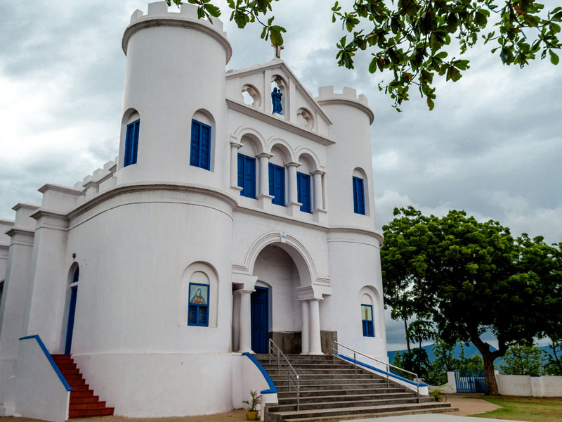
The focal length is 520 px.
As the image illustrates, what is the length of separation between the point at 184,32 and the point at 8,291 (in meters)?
9.38

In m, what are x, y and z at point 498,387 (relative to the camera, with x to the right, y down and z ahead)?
(9.07, 7.35, 21.93)

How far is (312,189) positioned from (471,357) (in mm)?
20856

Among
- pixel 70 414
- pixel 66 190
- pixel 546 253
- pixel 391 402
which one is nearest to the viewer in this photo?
pixel 70 414

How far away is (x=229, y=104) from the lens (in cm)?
1624

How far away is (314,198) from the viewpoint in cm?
1816

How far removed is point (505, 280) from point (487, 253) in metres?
1.20

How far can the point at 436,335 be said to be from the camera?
22.5 m

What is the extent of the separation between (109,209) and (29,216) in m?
4.26

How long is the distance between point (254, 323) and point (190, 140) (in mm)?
6398

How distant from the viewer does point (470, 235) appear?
21.0 meters

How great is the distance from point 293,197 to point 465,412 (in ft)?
26.4

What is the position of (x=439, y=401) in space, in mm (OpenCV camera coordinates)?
(4346, 5235, 14409)

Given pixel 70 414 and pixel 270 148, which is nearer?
pixel 70 414

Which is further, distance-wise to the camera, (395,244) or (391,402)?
(395,244)

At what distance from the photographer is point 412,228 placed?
2210 centimetres

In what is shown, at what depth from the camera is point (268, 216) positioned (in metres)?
16.1

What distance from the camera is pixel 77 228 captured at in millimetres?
15251

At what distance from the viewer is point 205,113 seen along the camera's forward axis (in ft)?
49.5

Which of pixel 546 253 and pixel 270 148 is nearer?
pixel 270 148

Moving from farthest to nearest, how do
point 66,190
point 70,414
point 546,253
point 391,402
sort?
1. point 546,253
2. point 66,190
3. point 391,402
4. point 70,414

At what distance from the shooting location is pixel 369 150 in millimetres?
19988

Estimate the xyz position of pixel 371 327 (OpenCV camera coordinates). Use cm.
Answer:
(308, 394, 1776)
